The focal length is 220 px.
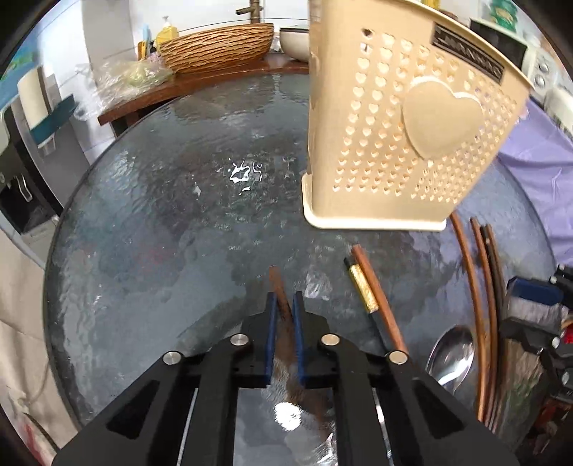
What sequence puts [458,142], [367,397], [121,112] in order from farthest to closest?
[121,112] → [458,142] → [367,397]

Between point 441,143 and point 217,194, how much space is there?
0.176 meters

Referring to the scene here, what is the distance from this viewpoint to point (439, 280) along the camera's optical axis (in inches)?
5.50

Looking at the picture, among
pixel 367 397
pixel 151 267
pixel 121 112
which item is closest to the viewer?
pixel 367 397

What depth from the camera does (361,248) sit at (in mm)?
150

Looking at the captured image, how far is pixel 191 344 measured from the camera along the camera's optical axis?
0.383 feet

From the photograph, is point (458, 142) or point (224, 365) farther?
point (458, 142)

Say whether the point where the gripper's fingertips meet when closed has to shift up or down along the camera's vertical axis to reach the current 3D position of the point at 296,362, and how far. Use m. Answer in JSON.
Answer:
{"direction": "down", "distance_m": 0.036}

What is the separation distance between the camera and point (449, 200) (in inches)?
5.34

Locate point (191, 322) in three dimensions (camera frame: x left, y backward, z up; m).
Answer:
(0.061, -0.125, -0.052)

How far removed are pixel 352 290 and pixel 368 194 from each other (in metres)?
0.065

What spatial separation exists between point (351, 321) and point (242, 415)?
0.289 ft

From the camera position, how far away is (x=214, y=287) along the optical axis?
0.139 meters

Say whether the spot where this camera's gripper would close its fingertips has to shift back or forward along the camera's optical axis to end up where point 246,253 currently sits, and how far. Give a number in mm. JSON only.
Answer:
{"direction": "forward", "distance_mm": 23}

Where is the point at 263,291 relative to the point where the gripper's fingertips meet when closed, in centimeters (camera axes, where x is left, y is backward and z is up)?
(1.4, -0.7, 0.2)

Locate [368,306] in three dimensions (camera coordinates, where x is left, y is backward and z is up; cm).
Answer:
(-5.1, -12.5, -4.1)

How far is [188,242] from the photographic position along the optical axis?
0.158m

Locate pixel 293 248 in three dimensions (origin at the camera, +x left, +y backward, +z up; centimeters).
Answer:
(-0.5, -15.6, -0.5)

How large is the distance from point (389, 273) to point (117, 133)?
0.854 m

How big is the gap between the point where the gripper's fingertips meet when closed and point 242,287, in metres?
0.030

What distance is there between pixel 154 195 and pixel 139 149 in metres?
0.129

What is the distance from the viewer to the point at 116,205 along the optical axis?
0.182m

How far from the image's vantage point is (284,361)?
11.4cm

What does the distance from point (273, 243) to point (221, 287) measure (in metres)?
0.049

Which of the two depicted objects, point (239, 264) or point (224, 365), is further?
point (239, 264)

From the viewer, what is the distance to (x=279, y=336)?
0.402 feet

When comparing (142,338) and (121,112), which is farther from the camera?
(121,112)
